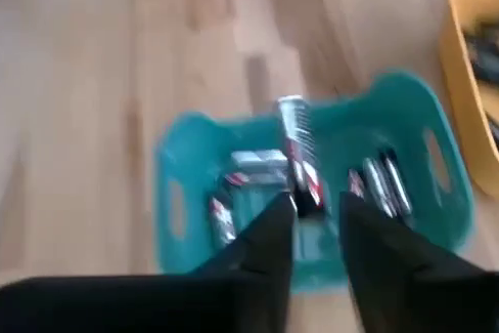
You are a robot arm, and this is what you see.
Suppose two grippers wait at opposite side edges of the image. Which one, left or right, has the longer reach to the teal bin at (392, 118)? Left.
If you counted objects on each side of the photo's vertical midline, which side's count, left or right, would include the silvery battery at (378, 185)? Right.
